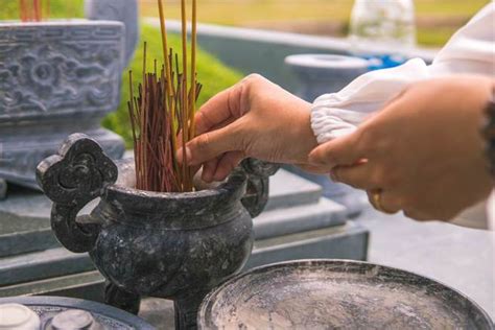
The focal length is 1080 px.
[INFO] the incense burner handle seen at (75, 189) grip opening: 0.3 feet
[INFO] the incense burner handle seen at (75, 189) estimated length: 0.5 feet
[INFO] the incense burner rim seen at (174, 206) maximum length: 0.6 feet
